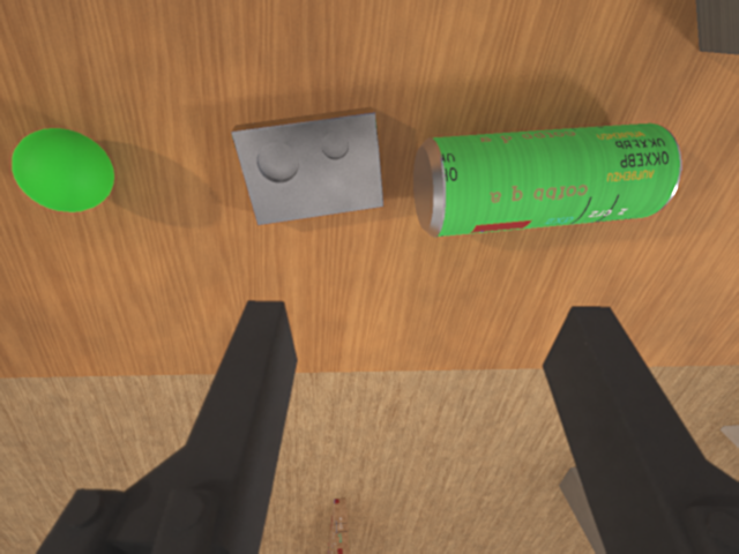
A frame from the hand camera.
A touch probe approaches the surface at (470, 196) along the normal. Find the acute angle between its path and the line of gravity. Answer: 10 deg.
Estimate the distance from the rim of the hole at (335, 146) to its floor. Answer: 0.4 cm.
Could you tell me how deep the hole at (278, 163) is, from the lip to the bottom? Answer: 0.6 cm.
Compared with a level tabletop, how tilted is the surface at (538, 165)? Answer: 37 deg.
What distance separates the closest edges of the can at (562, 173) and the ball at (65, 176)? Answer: 15.9 cm.
